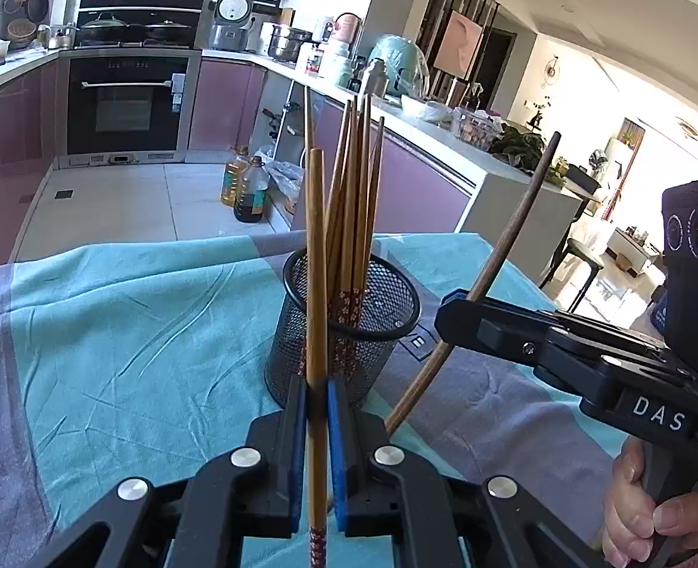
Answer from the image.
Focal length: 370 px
(1) How far is the light bamboo chopstick at pixel (316, 288) from where the picture was taken? [inches]
Solution: 4.7
(2) So which is further, the surface at (270, 565) or the surface at (8, 251)?
Solution: surface at (8, 251)
(3) Estimate how far from the lens the surface at (180, 509) is. [inches]
Solution: 2.5
